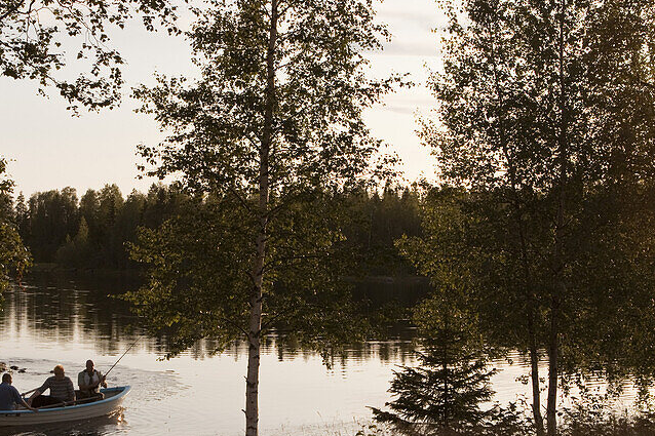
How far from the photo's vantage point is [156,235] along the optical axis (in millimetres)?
15132

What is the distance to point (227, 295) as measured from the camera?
1513 cm

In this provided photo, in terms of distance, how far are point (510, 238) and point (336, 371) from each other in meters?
24.5

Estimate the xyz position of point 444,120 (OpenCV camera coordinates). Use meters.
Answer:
(2.52, -2.13, 18.34)

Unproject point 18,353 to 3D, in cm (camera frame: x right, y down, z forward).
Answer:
(-1643, 723, 4234)

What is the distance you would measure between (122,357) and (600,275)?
103 ft

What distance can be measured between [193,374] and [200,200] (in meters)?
25.7

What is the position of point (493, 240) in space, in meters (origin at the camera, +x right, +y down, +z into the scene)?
(3.31, 0.46, 16.88)

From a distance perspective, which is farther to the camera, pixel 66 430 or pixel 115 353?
pixel 115 353

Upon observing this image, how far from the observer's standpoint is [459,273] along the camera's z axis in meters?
17.8

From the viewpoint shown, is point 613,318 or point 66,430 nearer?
point 613,318

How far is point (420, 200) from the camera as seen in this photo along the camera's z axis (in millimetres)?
19689

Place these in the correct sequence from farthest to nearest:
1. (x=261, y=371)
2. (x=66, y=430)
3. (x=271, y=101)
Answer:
(x=261, y=371)
(x=66, y=430)
(x=271, y=101)

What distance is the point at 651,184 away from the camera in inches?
638

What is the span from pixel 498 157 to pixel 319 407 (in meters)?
16.7

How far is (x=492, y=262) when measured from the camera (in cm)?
1717

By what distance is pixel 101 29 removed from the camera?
9.78 m

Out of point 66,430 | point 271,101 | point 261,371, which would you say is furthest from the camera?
point 261,371

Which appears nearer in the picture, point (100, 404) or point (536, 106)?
point (536, 106)

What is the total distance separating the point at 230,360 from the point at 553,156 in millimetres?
30297

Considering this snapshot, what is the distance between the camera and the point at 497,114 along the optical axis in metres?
17.3

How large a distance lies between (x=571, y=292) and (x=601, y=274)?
0.80 m

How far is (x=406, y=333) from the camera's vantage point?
5303cm
